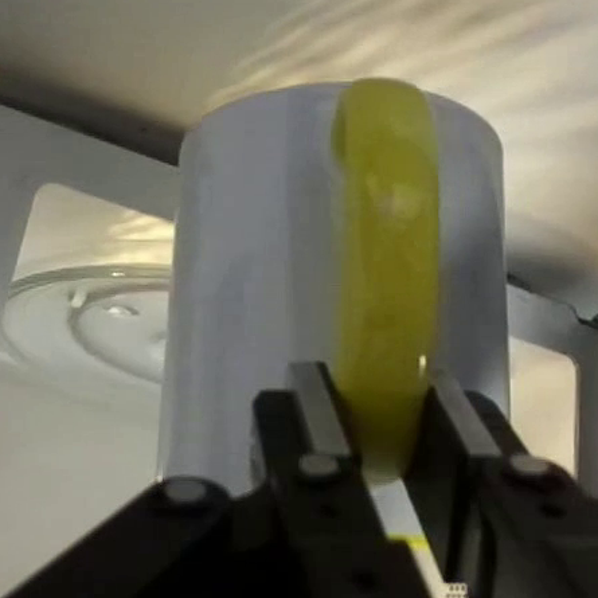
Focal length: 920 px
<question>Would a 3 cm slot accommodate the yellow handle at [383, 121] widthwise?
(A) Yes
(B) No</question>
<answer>A</answer>
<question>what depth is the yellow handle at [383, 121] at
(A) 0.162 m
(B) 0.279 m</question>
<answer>A</answer>
